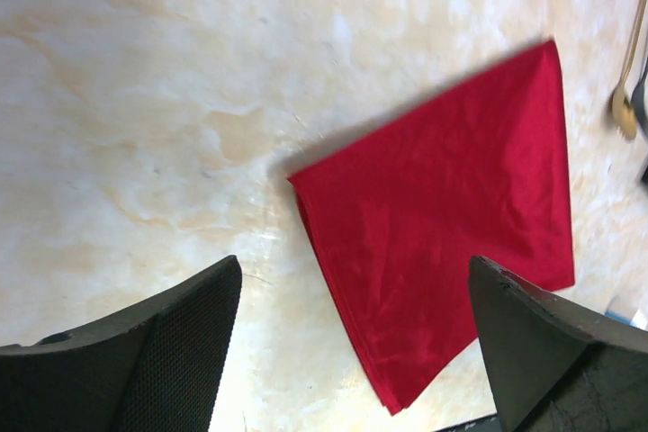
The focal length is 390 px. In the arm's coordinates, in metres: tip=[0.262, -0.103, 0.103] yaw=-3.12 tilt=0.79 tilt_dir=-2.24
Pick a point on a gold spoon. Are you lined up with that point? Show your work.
Gold spoon: at (622, 110)
Spot straight below the gripper: (268, 211)
Offset right in the image: about 0.367 m
Offset up in the image: about 0.054 m
Image right, in the arm's axes = (cos(yaw), sin(yaw)) = (cos(-3.12), sin(-3.12)) = (-1.000, -0.022)
Image up, in the arm's axes = (-sin(yaw), cos(yaw)) = (0.022, -1.000)
Move = offset right * image right + offset up * image up = 0.367 * (-1.000, -0.022) + 0.054 * (0.022, -1.000) = (-0.366, -0.062) m
New position = tip + move = (0.262, -0.103) + (-0.366, -0.062) = (-0.104, -0.165) m
Length of the move = sqrt((-0.366)^2 + (-0.062)^2) = 0.371 m
Lined up (within 0.02 m)? 0.371 >= 0.02, so no
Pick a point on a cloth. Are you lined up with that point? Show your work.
Cloth: at (442, 191)
Spot straight below the gripper: (268, 211)
Offset right in the image: about 0.134 m
Offset up in the image: about -0.004 m
Image right, in the arm's axes = (cos(yaw), sin(yaw)) = (cos(-3.12), sin(-3.12)) = (-1.000, -0.022)
Image up, in the arm's axes = (-sin(yaw), cos(yaw)) = (0.022, -1.000)
Move = offset right * image right + offset up * image up = 0.134 * (-1.000, -0.022) + (-0.004) * (0.022, -1.000) = (-0.134, 0.001) m
New position = tip + move = (0.262, -0.103) + (-0.134, 0.001) = (0.128, -0.102) m
Length of the move = sqrt((-0.134)^2 + 0.001^2) = 0.134 m
Lined up (within 0.02 m)? 0.134 >= 0.02, so no
